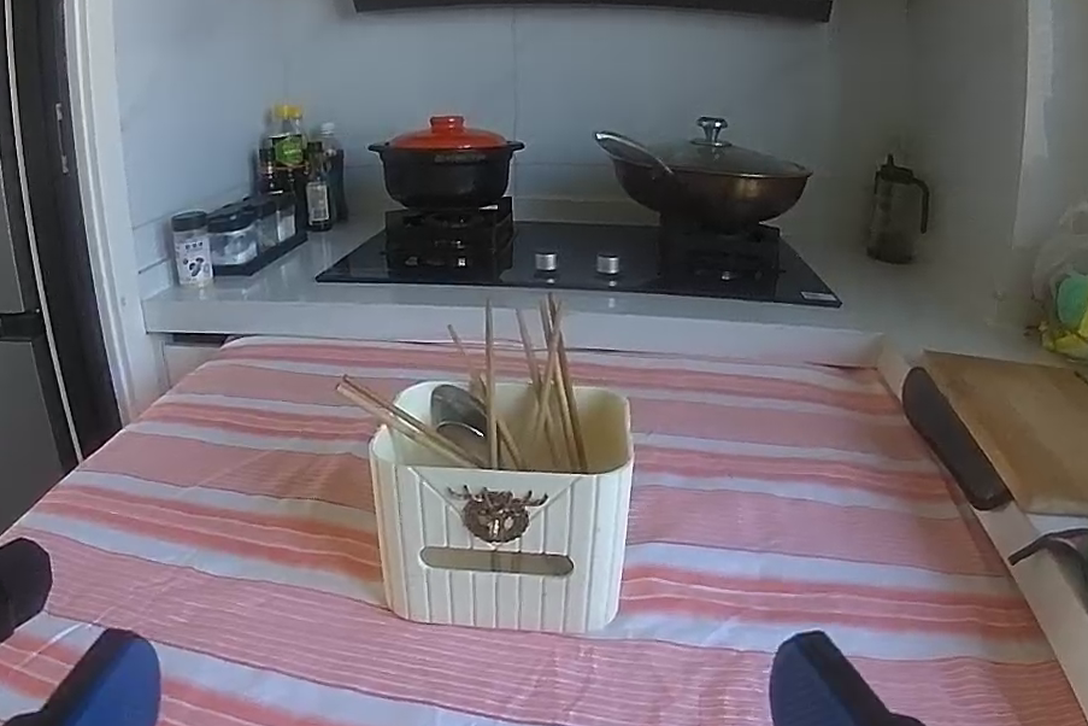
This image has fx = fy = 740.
Query: Find the distance between the red-lidded pot and the camera.
1) 23 in 2) 43 in 3) 81 in
Result: 2
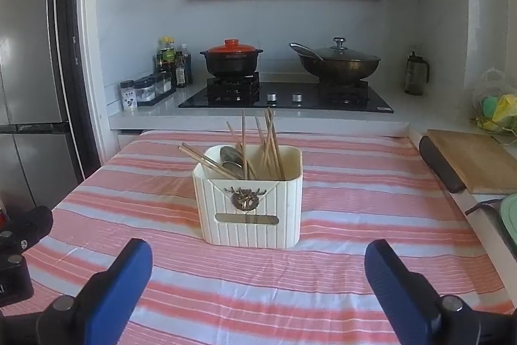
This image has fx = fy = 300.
Query: Find the distance between the red-lidded pot and the camera.
1) 86 in 2) 43 in 3) 341 in 4) 171 in
Result: 2
